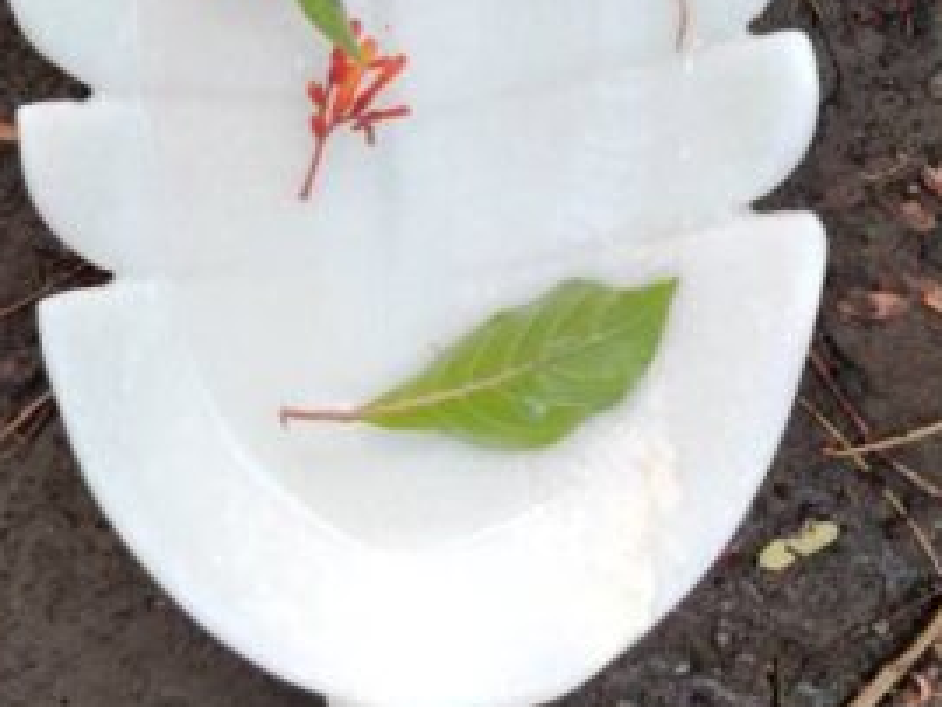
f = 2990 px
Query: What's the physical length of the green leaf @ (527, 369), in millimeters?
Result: About 74 mm.
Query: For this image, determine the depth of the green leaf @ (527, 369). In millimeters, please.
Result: About 563 mm.
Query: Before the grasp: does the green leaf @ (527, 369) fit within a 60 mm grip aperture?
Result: Yep.
